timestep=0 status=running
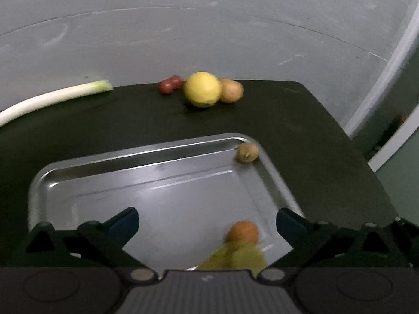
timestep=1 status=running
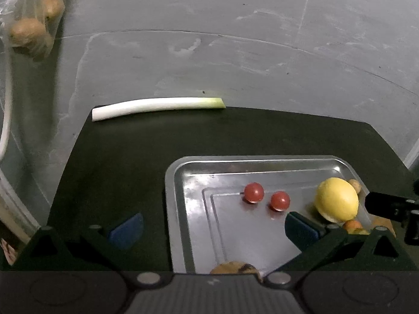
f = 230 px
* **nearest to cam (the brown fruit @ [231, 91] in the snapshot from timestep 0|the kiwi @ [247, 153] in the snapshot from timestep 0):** the kiwi
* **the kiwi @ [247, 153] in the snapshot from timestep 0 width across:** 3.0 centimeters
